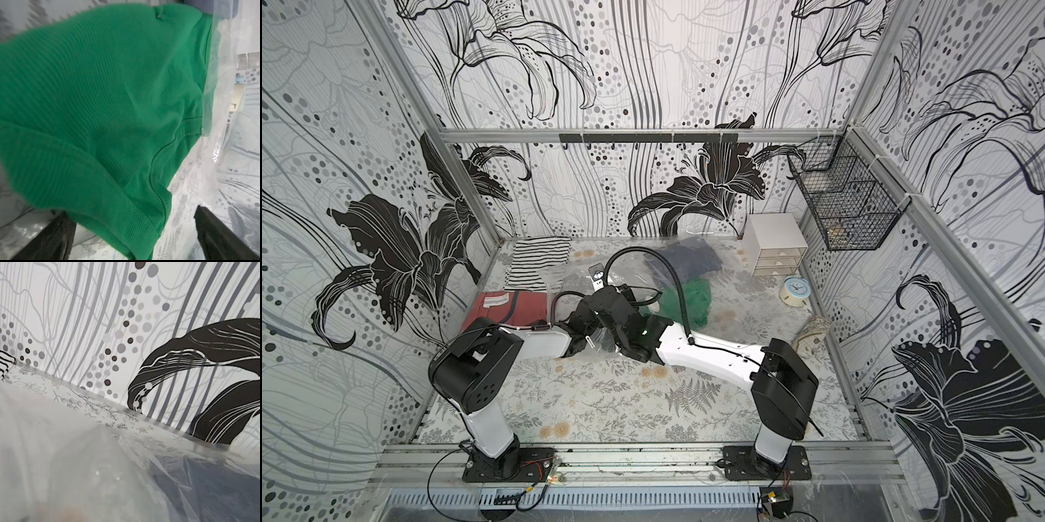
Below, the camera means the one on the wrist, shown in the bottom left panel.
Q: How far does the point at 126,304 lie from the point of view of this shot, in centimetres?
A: About 50.8 centimetres from the camera.
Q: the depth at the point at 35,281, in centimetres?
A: It's 50.8 centimetres away.
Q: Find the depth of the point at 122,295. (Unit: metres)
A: Roughly 0.502 metres.
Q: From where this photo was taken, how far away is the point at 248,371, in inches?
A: The camera is 20.8 inches from the point at 248,371.
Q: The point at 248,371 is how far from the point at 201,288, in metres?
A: 0.137 metres or so.
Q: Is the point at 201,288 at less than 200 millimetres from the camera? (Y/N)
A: N
